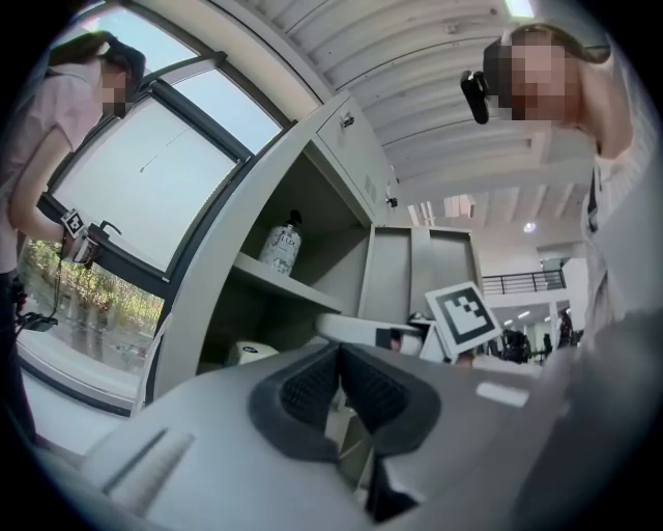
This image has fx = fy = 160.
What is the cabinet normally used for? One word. Storage
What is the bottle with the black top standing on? A cabinet shelf
In terms of distance to the camera, which is greater: the point at [429, 171] or the point at [336, 222]? the point at [429, 171]
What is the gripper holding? Nothing
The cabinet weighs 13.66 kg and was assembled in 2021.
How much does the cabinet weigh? 13.66 kg
Of the spot near [246, 353] and the point at [412, 162], which has the smaller depth? the spot near [246, 353]
What's the range from the camera to the point at [200, 279]? 96 millimeters
